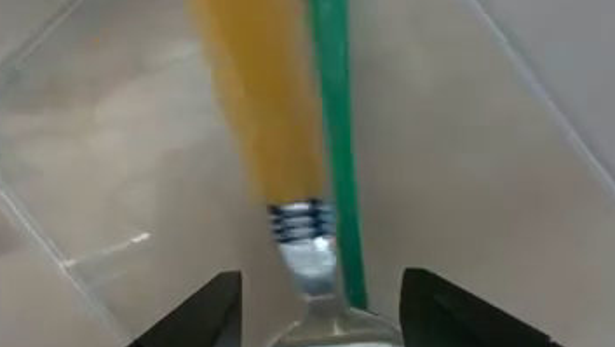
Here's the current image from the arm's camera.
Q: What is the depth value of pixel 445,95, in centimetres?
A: 13.4
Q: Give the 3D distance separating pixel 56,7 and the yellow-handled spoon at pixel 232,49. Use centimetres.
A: 5.1
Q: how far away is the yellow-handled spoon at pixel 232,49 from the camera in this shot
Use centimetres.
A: 12.4
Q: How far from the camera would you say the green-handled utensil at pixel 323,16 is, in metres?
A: 0.129
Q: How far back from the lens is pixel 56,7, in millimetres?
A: 138
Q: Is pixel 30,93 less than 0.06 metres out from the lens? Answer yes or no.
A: No
